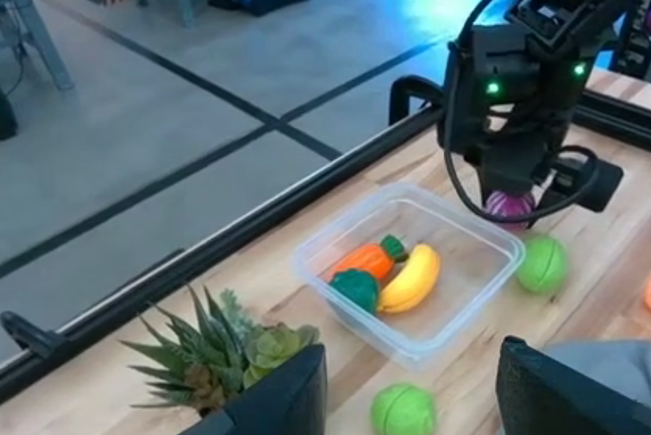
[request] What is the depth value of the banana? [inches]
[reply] 19.3 in
